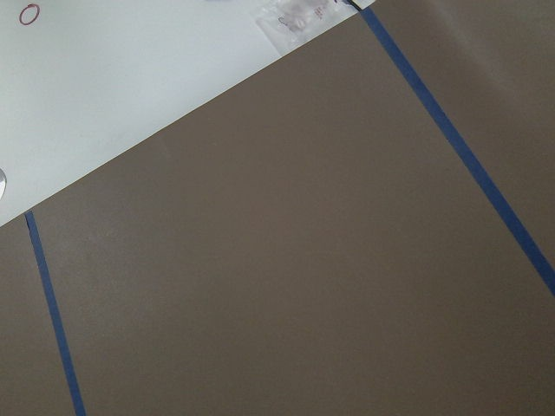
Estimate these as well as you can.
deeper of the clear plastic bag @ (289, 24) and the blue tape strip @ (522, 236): The clear plastic bag
